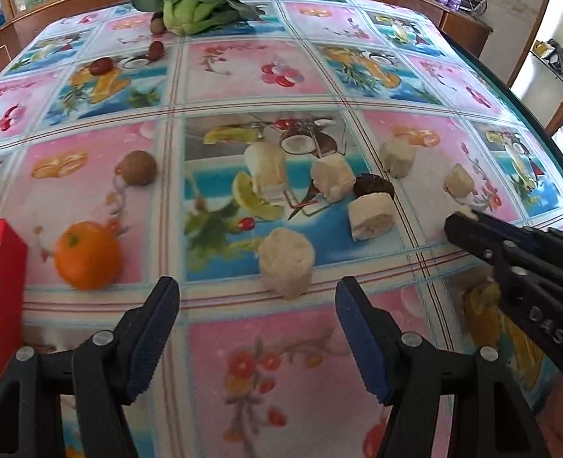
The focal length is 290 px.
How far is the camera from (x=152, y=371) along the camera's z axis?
76 mm

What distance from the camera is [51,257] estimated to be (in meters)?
0.127

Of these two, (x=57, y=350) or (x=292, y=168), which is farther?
(x=292, y=168)

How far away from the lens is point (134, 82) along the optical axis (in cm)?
21.7

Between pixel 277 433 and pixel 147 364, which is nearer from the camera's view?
pixel 147 364

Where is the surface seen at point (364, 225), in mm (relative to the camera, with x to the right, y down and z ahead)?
(44, -2, 147)

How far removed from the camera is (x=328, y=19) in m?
0.349

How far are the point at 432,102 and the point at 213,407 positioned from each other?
1.062 feet

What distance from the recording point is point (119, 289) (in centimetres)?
12.7

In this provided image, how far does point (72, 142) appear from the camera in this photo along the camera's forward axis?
0.172 meters

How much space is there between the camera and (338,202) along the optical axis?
171mm

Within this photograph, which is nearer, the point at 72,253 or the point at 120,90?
the point at 72,253

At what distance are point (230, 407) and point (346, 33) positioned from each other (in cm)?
43.0

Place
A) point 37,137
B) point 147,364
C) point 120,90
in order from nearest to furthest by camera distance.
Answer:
point 147,364, point 37,137, point 120,90

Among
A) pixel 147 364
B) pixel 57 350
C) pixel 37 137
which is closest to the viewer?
pixel 147 364

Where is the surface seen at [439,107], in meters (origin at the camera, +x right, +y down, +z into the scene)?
(0.172, -0.124, 0.255)

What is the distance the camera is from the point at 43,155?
0.532 ft

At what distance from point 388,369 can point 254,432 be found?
0.071m

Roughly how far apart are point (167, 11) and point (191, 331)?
33.4 centimetres

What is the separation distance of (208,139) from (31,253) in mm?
141

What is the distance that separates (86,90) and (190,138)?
14.6cm

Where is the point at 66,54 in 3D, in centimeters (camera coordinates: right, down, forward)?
(-28.3, -23.0, 25.0)

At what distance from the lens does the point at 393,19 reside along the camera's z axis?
0.384m
